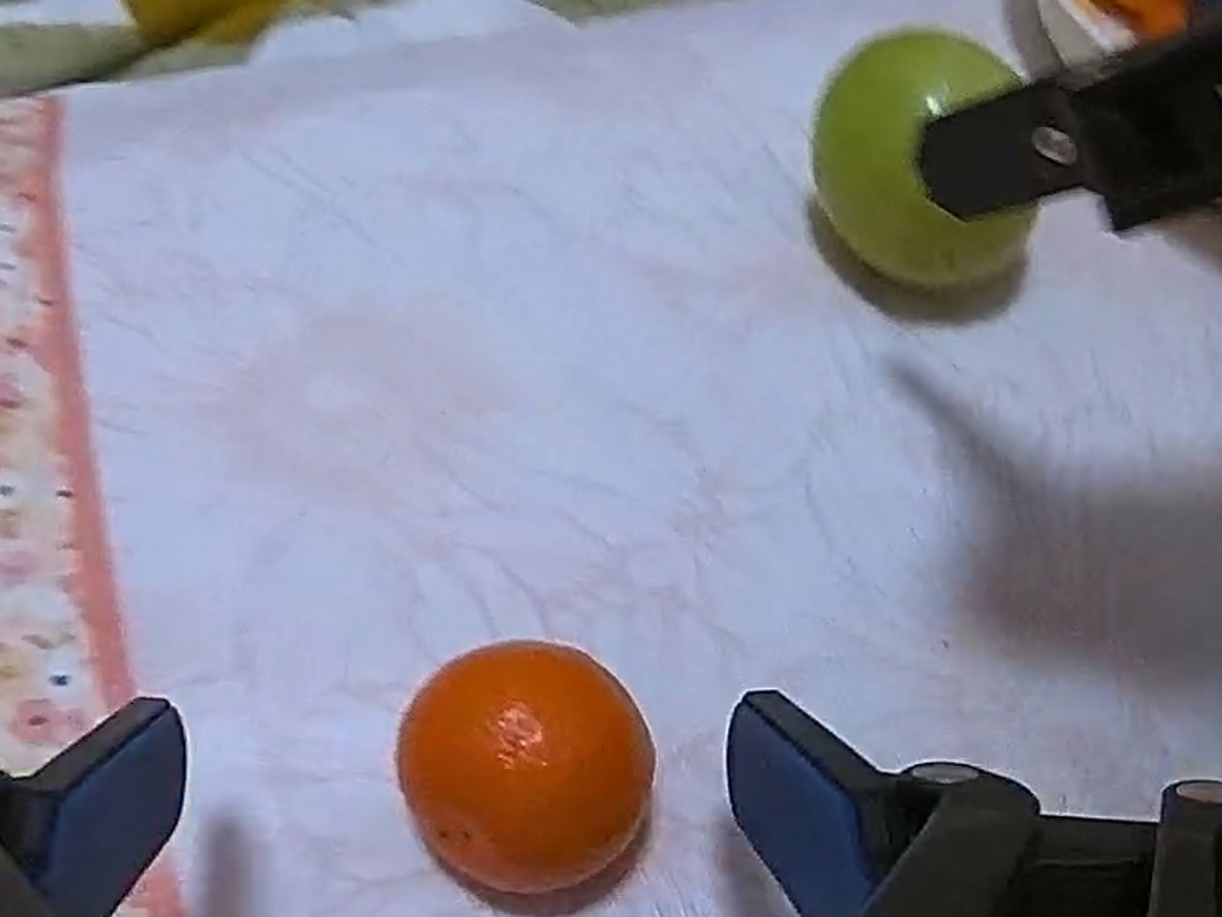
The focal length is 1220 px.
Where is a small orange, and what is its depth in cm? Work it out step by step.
Pixel: (524, 766)
Opposite edges: (408, 813), (649, 733)
Span in the image = sqrt((649 - 408)^2 + (813 - 733)^2) = 254 px
Real span ≈ 3.6 cm
Depth = focal length * real span / span in the image = 1220 * 3.6 / 254 = 17.3 cm
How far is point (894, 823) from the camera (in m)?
0.104
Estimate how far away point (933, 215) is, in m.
0.229
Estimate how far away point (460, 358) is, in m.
0.243
